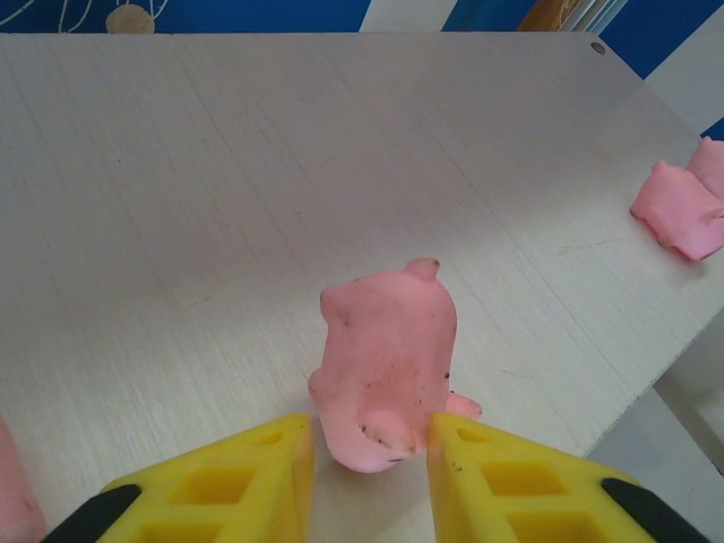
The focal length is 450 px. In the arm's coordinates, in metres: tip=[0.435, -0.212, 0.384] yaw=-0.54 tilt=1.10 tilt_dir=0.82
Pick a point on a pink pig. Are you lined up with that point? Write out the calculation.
Pink pig: at (384, 373)
Going straight down, the gripper lands at: (370, 436)
Offset right in the image ≈ -0.004 m
Offset up in the image ≈ 0.007 m
Image right, in the arm's axes = (cos(yaw), sin(yaw)) = (cos(-0.54), sin(-0.54)) = (0.858, -0.514)
Image up, in the arm's axes = (-sin(yaw), cos(yaw)) = (0.514, 0.858)
Move = offset right × image right + offset up × image up = -0.004 × (0.858, -0.514) + 0.007 × (0.514, 0.858) = (0.000, 0.008) m
Goal = tip + move = (0.435, -0.212) + (0.000, 0.008) = (0.435, -0.204) m
Length of the move = √(0.000² + 0.008²) = 0.008 m
Lined up (within 0.02 m)? 0.008 < 0.02, so yes
